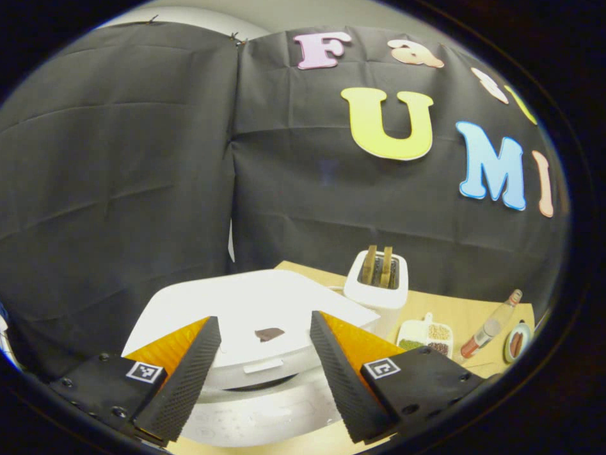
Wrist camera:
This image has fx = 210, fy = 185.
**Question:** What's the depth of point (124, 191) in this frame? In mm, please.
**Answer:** 487

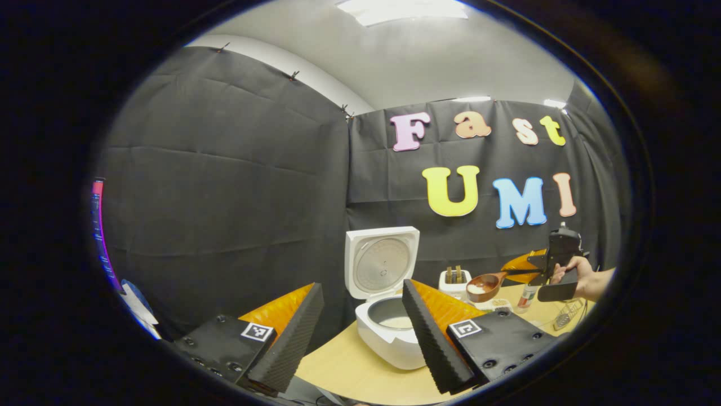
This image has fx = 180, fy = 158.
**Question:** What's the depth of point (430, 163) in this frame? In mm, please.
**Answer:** 1045

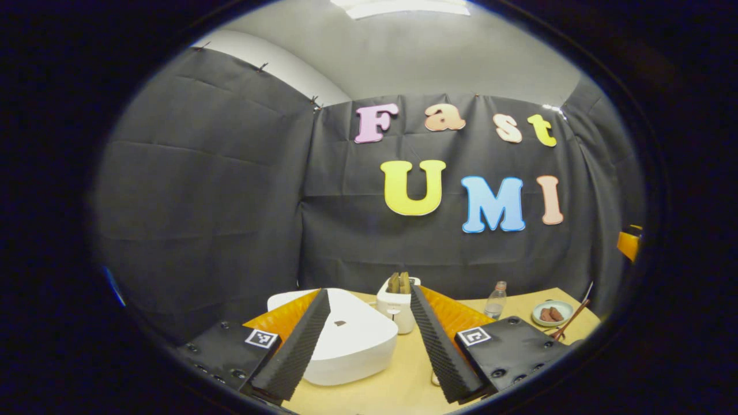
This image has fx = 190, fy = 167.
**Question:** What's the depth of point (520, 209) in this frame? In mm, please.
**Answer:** 718

